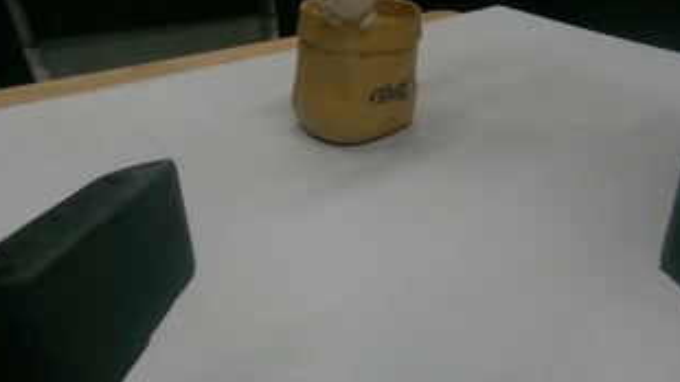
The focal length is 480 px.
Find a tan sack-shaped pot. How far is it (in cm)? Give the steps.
Location: (356, 75)
Edge pixels: (300, 48), (416, 56)
Apparent span = sqrt((416 - 300)^2 + (56 - 48)^2) = 116 px
Physical span: about 7.1 cm
Depth = focal length * physical span / apparent span = 480 * 7.1 / 116 = 29.4 cm
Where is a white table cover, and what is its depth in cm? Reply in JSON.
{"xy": [466, 295], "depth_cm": 20.0}
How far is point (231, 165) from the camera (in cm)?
27.5
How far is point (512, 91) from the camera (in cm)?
40.1
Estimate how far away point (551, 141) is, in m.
0.33
